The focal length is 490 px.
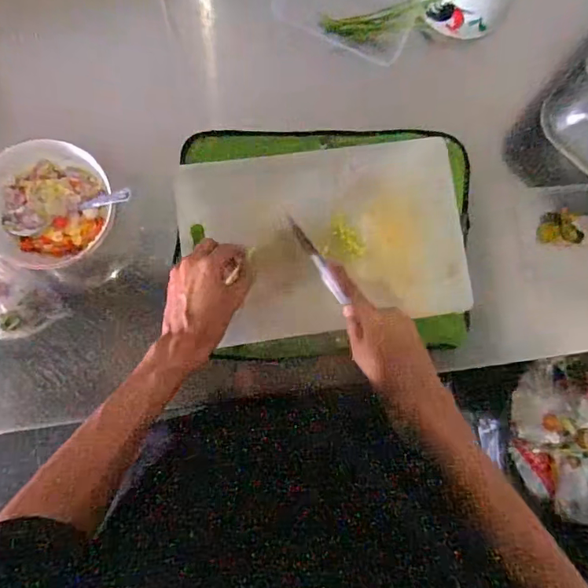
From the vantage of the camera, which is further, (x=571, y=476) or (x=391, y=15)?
(x=571, y=476)

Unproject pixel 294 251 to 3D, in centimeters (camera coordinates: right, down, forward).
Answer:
(0.0, -5.3, 60.1)

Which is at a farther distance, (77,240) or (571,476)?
(571,476)

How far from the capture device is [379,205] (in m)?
0.625

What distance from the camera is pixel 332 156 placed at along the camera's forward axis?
61.3 cm

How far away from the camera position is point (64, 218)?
1.810 feet

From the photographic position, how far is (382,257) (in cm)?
61.7

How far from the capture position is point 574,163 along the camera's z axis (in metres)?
0.618

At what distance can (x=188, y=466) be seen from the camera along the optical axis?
46.6 centimetres

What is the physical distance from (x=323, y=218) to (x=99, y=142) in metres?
0.489

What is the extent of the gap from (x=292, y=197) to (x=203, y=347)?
0.219 m

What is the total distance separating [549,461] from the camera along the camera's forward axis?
1012 mm

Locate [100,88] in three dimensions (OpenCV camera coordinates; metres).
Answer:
(-0.331, -0.351, 0.829)

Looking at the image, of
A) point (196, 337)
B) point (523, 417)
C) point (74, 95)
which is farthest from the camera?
point (523, 417)

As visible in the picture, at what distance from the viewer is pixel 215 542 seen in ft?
1.507

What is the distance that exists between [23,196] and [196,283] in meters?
0.235

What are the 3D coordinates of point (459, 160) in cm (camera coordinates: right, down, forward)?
(21.5, -17.3, 63.0)

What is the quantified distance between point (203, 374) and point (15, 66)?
59.9cm

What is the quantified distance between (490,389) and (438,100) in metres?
0.496

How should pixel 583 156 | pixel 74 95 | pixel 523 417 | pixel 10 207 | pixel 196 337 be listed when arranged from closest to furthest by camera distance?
1. pixel 196 337
2. pixel 10 207
3. pixel 583 156
4. pixel 74 95
5. pixel 523 417

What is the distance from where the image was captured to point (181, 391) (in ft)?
1.559

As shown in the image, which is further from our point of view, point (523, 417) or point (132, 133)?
point (523, 417)

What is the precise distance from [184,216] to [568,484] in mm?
944
